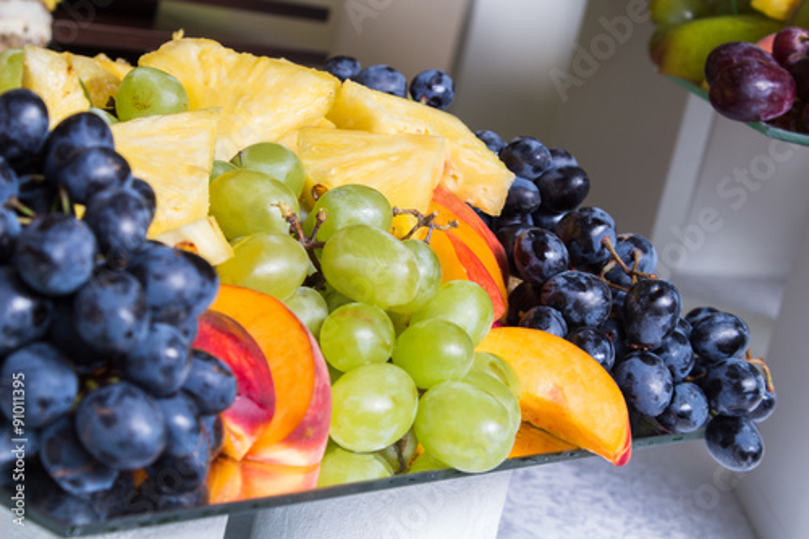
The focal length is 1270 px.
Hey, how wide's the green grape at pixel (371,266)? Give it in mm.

21 millimetres

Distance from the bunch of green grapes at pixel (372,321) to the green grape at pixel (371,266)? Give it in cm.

1.5 centimetres

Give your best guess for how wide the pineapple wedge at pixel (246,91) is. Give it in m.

0.036 metres

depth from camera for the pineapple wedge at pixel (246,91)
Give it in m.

0.428 metres

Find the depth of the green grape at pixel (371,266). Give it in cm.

35.1 centimetres

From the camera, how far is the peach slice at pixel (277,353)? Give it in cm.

32.9 centimetres

